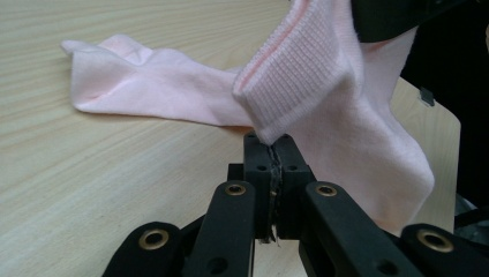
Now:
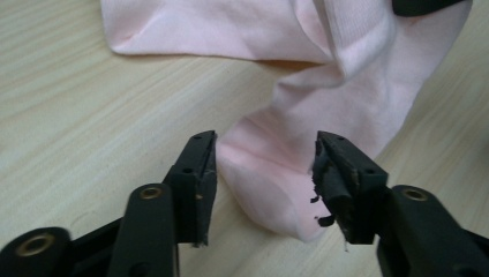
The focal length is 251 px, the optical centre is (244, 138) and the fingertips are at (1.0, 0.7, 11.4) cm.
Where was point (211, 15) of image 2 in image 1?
[179, 84]
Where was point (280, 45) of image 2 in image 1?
[242, 113]
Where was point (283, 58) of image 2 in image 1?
[245, 124]
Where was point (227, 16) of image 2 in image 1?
[195, 86]
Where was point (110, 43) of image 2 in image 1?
[74, 100]
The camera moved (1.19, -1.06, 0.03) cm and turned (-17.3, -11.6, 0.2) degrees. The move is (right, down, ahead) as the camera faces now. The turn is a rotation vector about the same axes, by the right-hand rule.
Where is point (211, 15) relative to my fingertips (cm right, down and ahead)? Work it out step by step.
Match in image 1: (179, 84)
Lens distortion: small
With the camera's turn undone = (179, 84) rotated by (17.3, 11.6, -0.2) degrees = (227, 0)
Shift in x = 227 − 211 = 16 px
Pixels from centre = 227 − 244 = -17 px
Depth = (focal length × move right − pixels from centre × move ahead) / shift = (251 × 1.19 − (-17) × 0.03) / 16 = (298.69 − (-0.51)) / 16 = 299.2 / 16 = 18.7 cm
Right of the camera = (x − centre x) × depth / focal length = (211 − 244) × 18.7 / 251 = -2.5 cm
Down from the camera = (y − centre y) × depth / focal length = (15 − 138) × 18.7 / 251 = -9.2 cm
From the fingertips = (right, down, depth) − fingertips = (-2.5, -9.2, 18.7) − (1.0, 0.7, 11.4) = (-3.5, -9.9, 7.3) cm
Between the fingers? no
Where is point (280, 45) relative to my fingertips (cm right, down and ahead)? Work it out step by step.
Match in image 1: (242, 113)
Lens distortion: small
With the camera's turn undone = (242, 113) rotated by (17.3, 11.6, -0.2) degrees = (296, 30)
Shift in x = 296 − 280 = 16 px
Pixels from centre = 296 − 244 = 52 px
Depth = (focal length × move right − pixels from centre × move ahead) / shift = (251 × 1.19 − 52 × 0.03) / 16 = (298.69 − 1.56) / 16 = 297.13 / 16 = 18.6 cm
Right of the camera = (x − centre x) × depth / focal length = (280 − 244) × 18.6 / 251 = 2.7 cm
Down from the camera = (y − centre y) × depth / focal length = (45 − 138) × 18.6 / 251 = -6.9 cm
From the fingertips = (right, down, depth) − fingertips = (2.7, -6.9, 18.6) − (1.0, 0.7, 11.4) = (1.7, -7.6, 7.2) cm
Between the fingers? no
